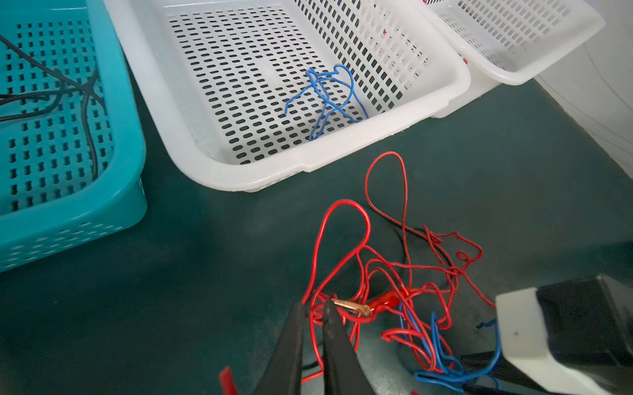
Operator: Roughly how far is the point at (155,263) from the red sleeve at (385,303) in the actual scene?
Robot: Roughly 200 millimeters
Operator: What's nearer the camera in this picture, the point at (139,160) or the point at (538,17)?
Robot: The point at (139,160)
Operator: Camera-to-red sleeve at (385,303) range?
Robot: Roughly 197 millimeters
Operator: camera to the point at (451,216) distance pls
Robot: Roughly 266 millimeters
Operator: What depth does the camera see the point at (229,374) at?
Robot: Roughly 164 millimeters
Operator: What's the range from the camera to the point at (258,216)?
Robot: Roughly 220 millimeters
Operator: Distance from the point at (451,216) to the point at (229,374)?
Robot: Roughly 268 millimeters
